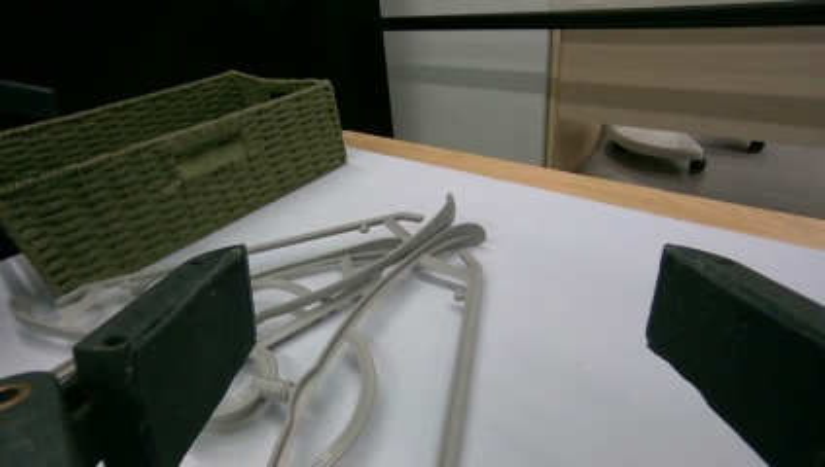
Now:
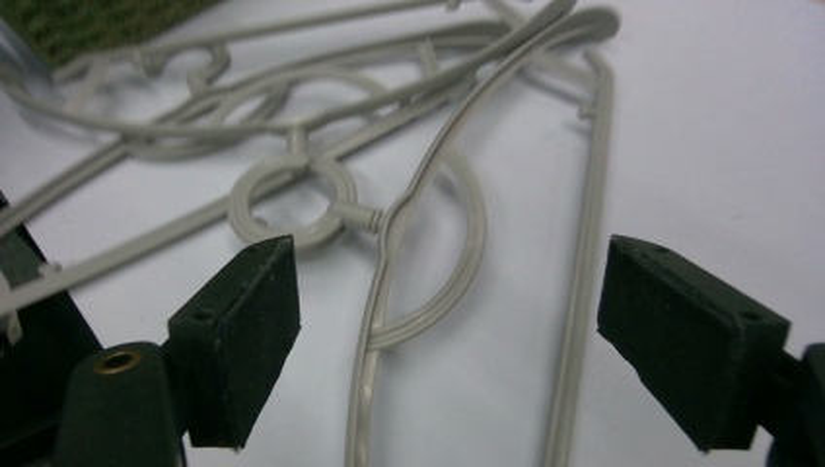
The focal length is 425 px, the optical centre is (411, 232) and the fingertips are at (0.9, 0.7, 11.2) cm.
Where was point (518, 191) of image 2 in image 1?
[408, 359]
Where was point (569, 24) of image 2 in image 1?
[448, 234]
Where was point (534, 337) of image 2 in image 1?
out of view
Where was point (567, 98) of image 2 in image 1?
[450, 287]
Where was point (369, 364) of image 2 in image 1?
out of view
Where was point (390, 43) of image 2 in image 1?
[319, 259]
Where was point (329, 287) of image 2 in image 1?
[246, 453]
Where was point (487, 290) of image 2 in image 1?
[379, 442]
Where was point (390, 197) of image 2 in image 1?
[303, 371]
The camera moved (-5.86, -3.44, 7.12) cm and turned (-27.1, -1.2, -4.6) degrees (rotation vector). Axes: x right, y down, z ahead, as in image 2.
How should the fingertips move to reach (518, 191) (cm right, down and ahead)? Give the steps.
Same point in image 1: (408, 359)
Lens distortion: small
With the camera's turn undone = (408, 359) rotated by (27.1, 1.2, 4.6) degrees = (415, 153)
Parallax in x = 415 − 518 = -103 px
Pixels from centre = 415 − 411 = 4 px
Depth = (focal length × move right − pixels from centre × move ahead) ÷ parallax = (425 × (-5.86) − 4 × 7.12) ÷ (-103) = (-2490.5 − 28.48) ÷ (-103) = -2518.98 ÷ (-103) = 24.5 cm
Right of the camera = (x − centre x) × depth ÷ focal length = (518 − 411) × 24.5 ÷ 425 = 6.2 cm
Down from the camera = (y − centre y) × depth ÷ focal length = (191 − 232) × 24.5 ÷ 425 = -2.4 cm
From the fingertips = (right, down, depth) − fingertips = (6.2, -2.4, 24.5) − (0.9, 0.7, 11.2) = (5.3, -3.1, 13.3) cm
Between the fingers? no
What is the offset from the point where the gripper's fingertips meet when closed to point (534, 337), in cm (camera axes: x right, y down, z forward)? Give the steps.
Same point in image 1: out of view, so can't triangulate
Estimated depth ≈ 20.1 cm
Right of the camera = (x − centre x) × depth ÷ focal length = (534 − 411) × 20.1 ÷ 425 = 5.8 cm
Down from the camera = (y − centre y) × depth ÷ focal length = (337 − 232) × 20.1 ÷ 425 = 5.0 cm
From the fingertips = (right, down, depth) − fingertips = (5.8, 5.0, 20.1) − (0.9, 0.7, 11.2) = (4.9, 4.3, 8.9) cm
Between the fingers? no
